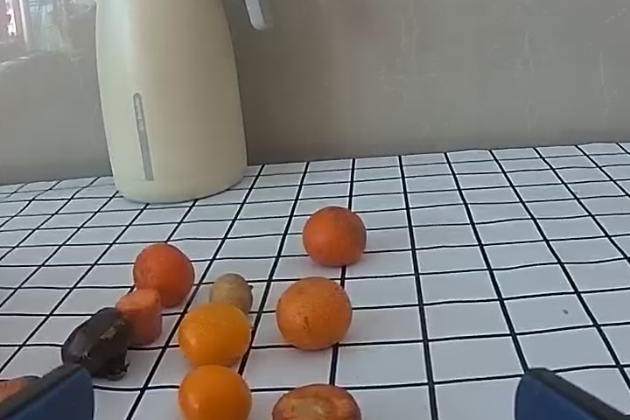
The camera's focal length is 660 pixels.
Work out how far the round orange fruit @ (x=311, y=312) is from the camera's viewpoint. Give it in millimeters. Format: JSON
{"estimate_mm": 323}
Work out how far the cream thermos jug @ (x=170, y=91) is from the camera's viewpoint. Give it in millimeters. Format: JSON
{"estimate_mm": 552}
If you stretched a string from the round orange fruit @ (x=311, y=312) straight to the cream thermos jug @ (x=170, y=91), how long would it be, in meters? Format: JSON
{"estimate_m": 0.303}
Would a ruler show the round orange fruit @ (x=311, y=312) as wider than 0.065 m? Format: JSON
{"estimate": false}
